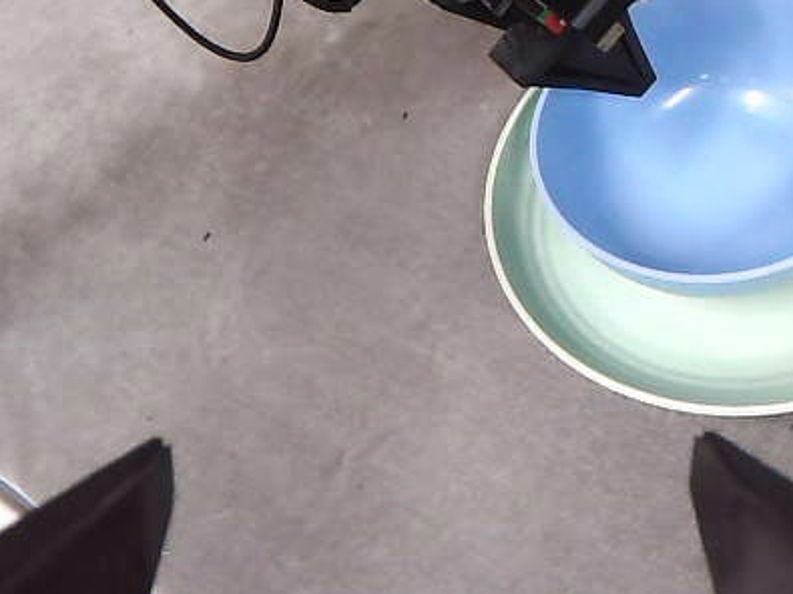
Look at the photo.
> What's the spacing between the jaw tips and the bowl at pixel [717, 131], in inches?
12.3 inches
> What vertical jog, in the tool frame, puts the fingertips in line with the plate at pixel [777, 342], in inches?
down: 3.4 inches
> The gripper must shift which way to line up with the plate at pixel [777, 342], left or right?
right
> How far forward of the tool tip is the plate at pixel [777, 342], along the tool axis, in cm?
20.4 centimeters
